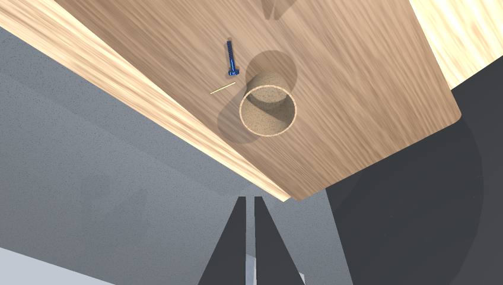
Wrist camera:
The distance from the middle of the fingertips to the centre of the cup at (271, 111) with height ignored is 2.9 centimeters.
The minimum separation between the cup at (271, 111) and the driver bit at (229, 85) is 2.4 centimeters.
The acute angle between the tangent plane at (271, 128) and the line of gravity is 4°.
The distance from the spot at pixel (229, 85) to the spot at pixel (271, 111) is 9.5 centimeters.
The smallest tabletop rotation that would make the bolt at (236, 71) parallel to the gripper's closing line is 84°.
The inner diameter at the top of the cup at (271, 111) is 8.3 centimeters.
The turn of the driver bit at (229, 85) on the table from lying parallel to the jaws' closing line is 25°.
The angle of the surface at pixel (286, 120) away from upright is 4°.
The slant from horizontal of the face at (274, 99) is 0°.
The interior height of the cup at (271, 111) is 8.1 centimeters.
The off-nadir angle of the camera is 36°.
